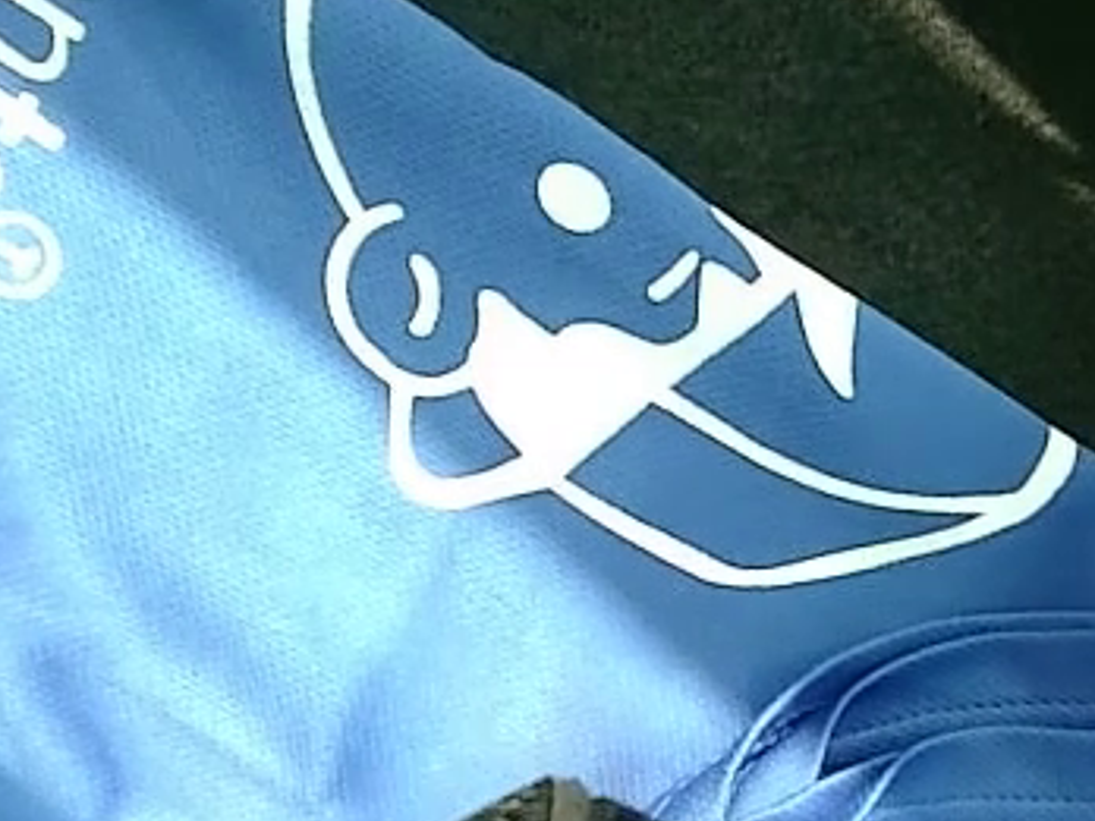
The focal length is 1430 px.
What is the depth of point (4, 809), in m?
0.229
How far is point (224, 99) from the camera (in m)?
0.220
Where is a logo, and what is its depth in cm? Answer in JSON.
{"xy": [533, 290], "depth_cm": 22.5}
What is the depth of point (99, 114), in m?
0.218
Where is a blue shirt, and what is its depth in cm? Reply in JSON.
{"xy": [218, 445], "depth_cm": 22.5}
